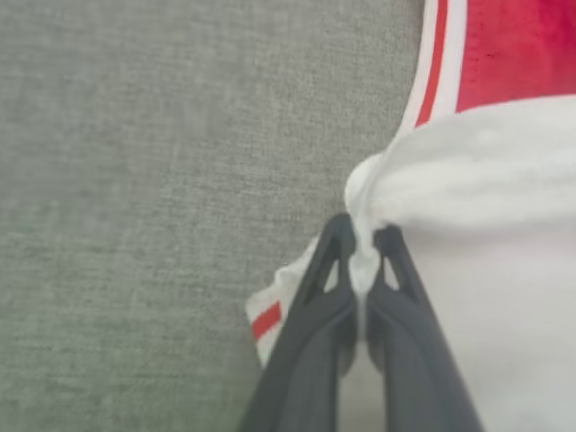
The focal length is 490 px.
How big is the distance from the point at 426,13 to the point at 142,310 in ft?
0.416

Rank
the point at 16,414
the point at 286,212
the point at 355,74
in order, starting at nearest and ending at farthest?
the point at 16,414, the point at 286,212, the point at 355,74

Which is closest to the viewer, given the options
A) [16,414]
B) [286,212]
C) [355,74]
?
[16,414]

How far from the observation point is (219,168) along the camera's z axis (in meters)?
0.133

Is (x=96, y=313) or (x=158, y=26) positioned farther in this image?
(x=158, y=26)

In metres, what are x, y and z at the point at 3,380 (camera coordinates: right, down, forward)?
(-0.056, 0.033, 0.108)

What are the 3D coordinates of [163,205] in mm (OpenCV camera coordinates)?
(-30, -3, 127)

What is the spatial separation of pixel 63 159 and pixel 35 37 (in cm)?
4.2

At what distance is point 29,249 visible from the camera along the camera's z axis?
120 millimetres

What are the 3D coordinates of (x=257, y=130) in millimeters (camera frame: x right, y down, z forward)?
(-8, -24, 140)

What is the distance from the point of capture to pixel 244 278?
12.1 centimetres

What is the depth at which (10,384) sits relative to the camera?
108 millimetres

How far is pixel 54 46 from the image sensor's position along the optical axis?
5.74 inches

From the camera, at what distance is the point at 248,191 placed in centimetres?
13.1

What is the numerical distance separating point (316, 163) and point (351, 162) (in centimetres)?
1.0

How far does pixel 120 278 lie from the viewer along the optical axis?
0.118 m

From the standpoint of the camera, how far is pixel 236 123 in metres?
0.140

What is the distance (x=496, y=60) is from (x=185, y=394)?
0.137 metres

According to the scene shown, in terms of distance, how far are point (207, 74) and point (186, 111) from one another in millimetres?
15

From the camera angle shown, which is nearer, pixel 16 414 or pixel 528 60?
pixel 16 414

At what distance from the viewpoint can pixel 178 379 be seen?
0.363ft

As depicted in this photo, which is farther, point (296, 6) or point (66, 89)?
point (296, 6)

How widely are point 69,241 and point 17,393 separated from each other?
0.033 metres
